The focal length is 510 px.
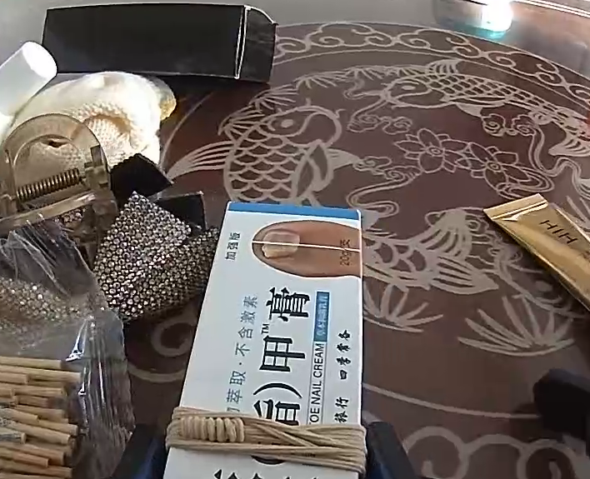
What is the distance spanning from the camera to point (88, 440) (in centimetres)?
11.2

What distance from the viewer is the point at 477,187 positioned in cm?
20.5

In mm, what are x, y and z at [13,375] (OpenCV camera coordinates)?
(-69, 32, 109)

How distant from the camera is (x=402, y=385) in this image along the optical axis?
0.454ft

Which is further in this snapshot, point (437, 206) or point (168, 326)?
point (437, 206)

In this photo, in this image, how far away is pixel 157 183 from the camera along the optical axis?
6.15 inches

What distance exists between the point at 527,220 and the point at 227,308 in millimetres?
127

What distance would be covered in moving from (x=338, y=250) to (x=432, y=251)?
0.171 feet

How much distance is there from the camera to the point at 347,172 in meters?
0.207

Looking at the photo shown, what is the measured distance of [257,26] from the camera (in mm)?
220

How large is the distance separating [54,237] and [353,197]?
112 millimetres

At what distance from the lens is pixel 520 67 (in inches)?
11.96

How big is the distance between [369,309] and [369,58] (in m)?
0.186

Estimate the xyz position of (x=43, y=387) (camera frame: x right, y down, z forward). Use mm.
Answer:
(-60, 35, 109)

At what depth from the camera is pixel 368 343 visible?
14.8cm

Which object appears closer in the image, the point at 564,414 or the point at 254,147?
the point at 564,414

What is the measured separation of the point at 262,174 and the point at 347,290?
0.088 m

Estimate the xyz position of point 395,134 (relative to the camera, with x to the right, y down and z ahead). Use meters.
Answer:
(0.046, -0.049, 0.229)

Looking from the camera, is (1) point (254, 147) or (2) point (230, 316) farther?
(1) point (254, 147)

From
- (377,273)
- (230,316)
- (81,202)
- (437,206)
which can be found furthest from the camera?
(437,206)

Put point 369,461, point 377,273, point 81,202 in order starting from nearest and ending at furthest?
point 369,461 → point 81,202 → point 377,273

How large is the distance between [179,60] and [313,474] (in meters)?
0.175

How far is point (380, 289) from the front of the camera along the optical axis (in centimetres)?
16.4
